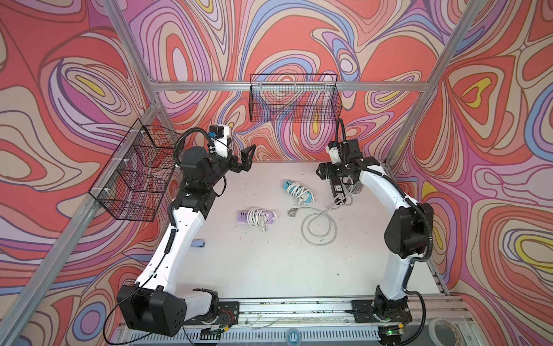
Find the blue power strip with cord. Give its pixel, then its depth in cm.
(303, 195), 99.6 cm
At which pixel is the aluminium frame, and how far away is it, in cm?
(424, 86), 91.0 cm
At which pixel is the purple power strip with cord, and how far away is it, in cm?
(255, 216), 92.5 cm
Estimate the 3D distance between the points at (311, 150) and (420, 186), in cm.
56.0
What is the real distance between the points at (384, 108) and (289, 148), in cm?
51.1
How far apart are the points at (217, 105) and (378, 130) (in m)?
0.829
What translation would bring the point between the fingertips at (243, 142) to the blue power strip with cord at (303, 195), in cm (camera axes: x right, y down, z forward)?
23.2, 19.2, 31.0
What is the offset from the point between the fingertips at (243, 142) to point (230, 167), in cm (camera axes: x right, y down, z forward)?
-3.0, 8.5, -6.2
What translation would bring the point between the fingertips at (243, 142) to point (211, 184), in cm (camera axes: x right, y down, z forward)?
-7.0, 13.5, -11.2
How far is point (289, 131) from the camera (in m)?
1.118
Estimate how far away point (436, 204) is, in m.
0.877
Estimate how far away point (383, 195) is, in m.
0.579
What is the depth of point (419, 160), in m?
0.995
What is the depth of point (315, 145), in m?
1.192
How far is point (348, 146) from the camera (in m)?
0.727
